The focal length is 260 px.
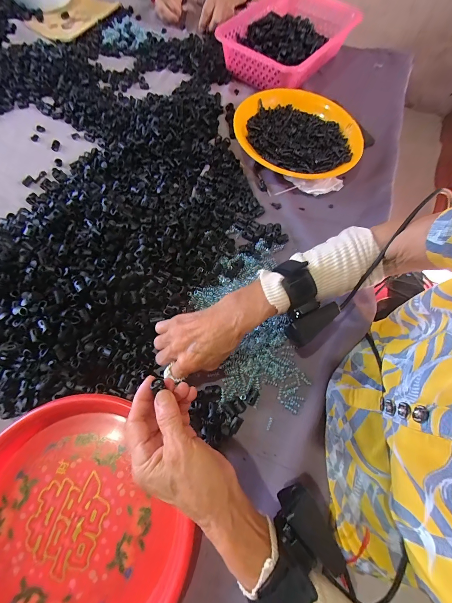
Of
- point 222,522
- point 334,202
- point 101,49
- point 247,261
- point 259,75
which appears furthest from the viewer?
point 101,49

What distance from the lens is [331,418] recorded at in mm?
323

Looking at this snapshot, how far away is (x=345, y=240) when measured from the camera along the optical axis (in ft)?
1.049

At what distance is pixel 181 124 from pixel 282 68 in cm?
22.9

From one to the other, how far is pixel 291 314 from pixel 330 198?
290mm

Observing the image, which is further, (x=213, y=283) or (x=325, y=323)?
(x=213, y=283)

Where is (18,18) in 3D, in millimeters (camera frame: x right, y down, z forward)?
(-500, -685, 627)

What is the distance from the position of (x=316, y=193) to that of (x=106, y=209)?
36.4 centimetres

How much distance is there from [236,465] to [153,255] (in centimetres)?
29.5

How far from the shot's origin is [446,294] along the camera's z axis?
0.257 m

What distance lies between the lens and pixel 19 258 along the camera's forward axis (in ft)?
1.184

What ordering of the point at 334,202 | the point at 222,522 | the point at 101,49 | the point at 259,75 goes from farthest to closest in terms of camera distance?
the point at 101,49, the point at 259,75, the point at 334,202, the point at 222,522

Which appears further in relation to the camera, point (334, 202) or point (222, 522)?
point (334, 202)

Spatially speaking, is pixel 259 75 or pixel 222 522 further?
pixel 259 75

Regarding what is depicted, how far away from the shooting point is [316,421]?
33.8 centimetres

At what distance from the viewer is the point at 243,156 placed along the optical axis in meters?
0.511

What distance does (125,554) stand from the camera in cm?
28.3

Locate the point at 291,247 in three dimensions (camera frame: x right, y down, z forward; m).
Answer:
(0.112, -0.091, 0.440)

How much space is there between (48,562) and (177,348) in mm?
267

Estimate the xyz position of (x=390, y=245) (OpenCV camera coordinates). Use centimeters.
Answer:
(18.4, -6.2, 29.0)

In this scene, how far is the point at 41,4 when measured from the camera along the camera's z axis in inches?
25.62

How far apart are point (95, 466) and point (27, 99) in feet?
2.371

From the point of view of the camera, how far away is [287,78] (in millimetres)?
531
